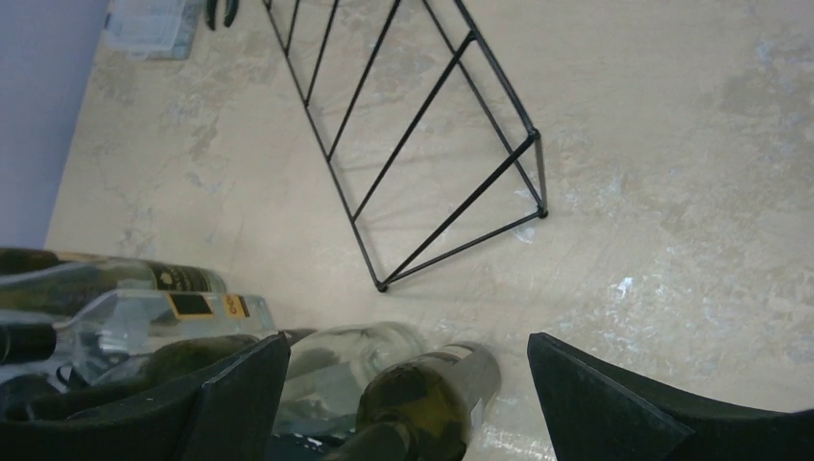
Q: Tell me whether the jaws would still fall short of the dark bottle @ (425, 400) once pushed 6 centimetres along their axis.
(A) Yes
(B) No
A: (B)
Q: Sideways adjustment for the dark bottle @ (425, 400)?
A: right: 0.9 centimetres
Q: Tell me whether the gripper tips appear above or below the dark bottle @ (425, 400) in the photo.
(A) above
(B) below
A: (A)
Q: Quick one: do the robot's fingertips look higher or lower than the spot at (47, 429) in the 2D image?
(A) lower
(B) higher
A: (B)
